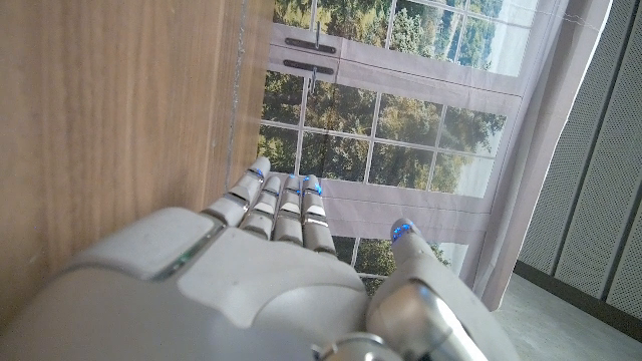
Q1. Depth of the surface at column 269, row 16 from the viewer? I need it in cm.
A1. 48.2

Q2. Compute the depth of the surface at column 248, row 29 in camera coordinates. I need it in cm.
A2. 33.2

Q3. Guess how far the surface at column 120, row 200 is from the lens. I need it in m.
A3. 0.123

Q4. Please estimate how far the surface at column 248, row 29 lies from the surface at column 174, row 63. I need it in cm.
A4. 22.4

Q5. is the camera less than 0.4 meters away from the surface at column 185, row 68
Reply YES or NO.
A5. YES.

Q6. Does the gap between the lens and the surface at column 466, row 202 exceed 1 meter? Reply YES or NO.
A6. NO.

